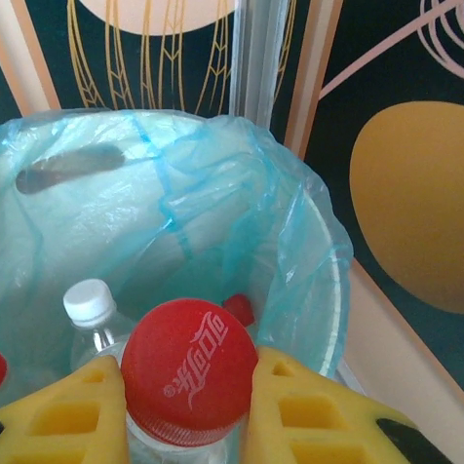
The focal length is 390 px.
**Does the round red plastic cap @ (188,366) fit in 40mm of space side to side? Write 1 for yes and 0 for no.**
1

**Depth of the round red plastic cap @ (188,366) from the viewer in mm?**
78

